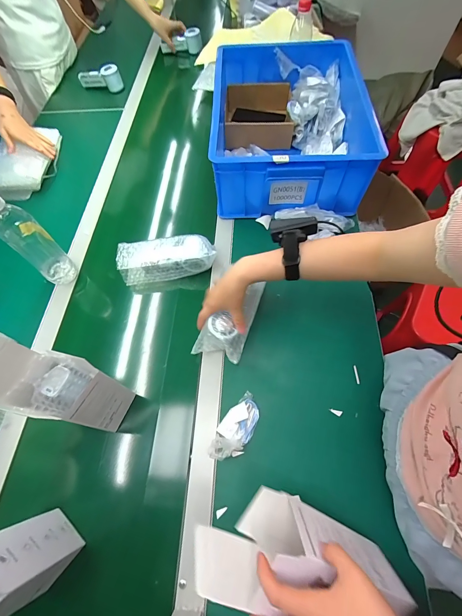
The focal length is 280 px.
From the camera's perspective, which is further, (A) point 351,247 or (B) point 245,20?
(B) point 245,20

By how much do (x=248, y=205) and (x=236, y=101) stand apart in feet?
1.36

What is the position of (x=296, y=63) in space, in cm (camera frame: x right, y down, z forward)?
(17.5, -65.3, 75.4)

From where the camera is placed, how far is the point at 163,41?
1035mm

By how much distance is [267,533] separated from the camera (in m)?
0.35

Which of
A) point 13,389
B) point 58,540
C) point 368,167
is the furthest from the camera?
point 368,167

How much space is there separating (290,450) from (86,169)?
111.0 cm

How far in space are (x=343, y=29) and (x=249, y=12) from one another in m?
0.41

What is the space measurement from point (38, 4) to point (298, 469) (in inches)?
55.96

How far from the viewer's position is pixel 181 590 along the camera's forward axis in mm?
393

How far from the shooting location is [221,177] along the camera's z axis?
0.60 m

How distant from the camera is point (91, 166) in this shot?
1028 millimetres

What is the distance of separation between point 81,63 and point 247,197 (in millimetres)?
1028

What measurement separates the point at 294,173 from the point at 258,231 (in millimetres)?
159

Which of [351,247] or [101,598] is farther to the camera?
[101,598]

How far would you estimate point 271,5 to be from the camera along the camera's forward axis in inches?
41.27

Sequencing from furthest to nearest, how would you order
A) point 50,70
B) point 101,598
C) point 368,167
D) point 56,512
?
point 50,70 → point 101,598 → point 368,167 → point 56,512

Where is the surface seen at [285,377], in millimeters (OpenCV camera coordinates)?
(105, 134, 541)

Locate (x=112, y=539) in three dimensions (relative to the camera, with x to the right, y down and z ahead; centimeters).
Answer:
(-29.6, 57.7, 70.5)

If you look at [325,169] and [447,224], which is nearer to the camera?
[447,224]

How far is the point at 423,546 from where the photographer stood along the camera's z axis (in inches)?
14.45

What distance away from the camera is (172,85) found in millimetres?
1174

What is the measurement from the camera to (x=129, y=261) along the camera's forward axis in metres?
0.59
